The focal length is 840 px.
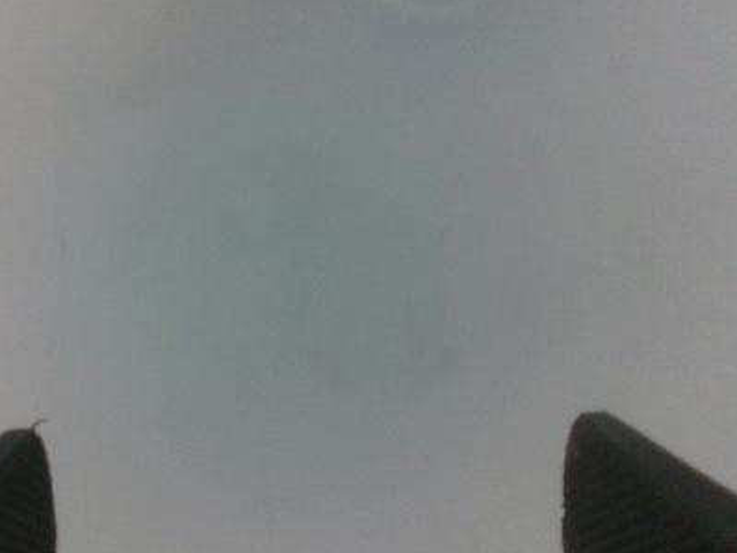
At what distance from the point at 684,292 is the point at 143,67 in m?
0.236

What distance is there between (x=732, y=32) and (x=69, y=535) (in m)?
0.328

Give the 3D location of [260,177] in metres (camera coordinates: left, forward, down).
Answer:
(0.045, 0.349, -0.042)

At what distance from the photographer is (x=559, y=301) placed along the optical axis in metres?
0.339

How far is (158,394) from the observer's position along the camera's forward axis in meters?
0.343

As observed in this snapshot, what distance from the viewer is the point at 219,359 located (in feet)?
1.119

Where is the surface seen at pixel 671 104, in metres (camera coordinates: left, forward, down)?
(-0.118, 0.344, -0.068)

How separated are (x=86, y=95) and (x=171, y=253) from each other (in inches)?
3.07

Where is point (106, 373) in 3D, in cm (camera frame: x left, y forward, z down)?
(10.8, 34.1, 4.1)

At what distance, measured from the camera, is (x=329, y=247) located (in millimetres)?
346

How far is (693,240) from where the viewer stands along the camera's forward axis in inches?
13.40

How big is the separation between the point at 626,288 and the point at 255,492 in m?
0.166

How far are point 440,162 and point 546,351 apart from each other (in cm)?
8.6

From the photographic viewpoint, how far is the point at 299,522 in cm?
33.3

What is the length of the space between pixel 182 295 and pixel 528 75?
0.166 meters

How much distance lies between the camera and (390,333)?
1.116 feet

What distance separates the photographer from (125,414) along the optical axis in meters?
0.340

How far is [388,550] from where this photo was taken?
1.087ft
